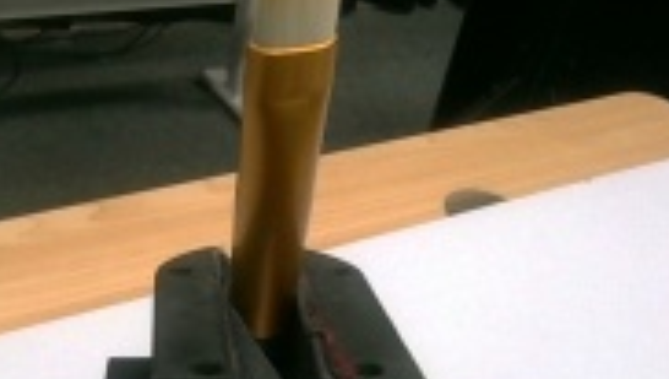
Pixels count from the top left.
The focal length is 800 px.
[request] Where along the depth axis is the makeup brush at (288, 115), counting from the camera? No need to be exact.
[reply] 9 centimeters
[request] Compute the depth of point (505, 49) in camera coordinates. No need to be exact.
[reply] 154 centimeters
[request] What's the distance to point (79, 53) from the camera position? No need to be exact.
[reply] 202 centimeters
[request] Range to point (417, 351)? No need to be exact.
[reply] 35 centimeters
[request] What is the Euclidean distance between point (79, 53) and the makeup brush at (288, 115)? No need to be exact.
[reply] 206 centimeters
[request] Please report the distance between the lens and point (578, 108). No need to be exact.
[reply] 63 centimeters
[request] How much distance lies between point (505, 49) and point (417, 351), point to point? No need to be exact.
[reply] 126 centimeters
